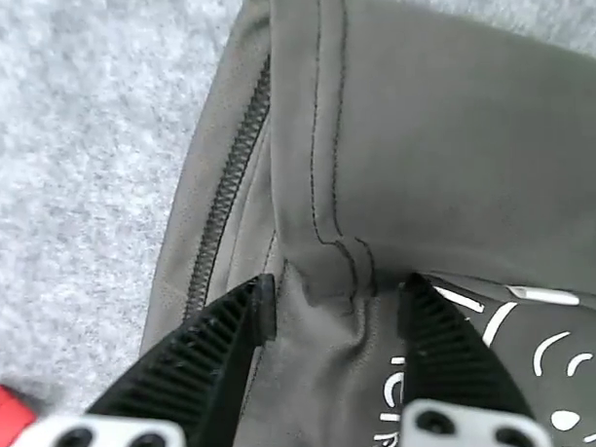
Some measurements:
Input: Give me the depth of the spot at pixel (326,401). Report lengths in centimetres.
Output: The depth is 15.1 cm.
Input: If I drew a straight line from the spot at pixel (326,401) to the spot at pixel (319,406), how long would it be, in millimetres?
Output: approx 3 mm
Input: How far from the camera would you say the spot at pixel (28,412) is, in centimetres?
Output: Somewhere near 15.2 cm.
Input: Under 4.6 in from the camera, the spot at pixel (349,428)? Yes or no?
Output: no
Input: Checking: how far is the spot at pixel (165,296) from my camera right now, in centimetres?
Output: Depth: 14.2 cm.
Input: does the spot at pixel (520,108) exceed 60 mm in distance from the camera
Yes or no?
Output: yes
